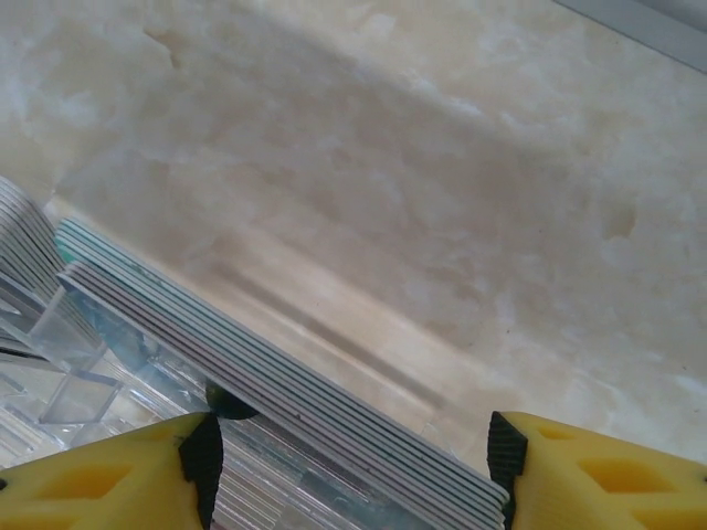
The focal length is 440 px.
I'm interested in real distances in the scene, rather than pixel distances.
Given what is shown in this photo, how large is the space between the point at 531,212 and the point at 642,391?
86 mm

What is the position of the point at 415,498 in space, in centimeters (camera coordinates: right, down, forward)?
(1.1, 4.1, 7.8)

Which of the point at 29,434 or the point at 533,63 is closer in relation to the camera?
the point at 29,434

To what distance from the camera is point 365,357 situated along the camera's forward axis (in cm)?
18.2

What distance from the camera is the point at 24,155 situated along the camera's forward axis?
203 mm

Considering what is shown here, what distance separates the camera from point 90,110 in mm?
206

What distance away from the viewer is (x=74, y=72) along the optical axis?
210 millimetres

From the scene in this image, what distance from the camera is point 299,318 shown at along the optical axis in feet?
0.61

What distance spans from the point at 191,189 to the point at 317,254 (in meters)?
0.07

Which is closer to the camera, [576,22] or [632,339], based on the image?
[632,339]

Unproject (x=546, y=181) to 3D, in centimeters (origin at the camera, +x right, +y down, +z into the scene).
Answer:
(8.5, -3.9, 19.2)

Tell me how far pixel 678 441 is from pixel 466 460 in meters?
0.09

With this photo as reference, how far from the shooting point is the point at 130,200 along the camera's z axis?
7.77 inches

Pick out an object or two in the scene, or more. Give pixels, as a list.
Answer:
- stacked credit cards (277, 387)

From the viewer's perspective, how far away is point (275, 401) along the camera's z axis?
0.269 feet

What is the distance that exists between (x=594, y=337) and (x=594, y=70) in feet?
0.40

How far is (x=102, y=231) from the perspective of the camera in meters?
0.20

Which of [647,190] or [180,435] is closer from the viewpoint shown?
[180,435]
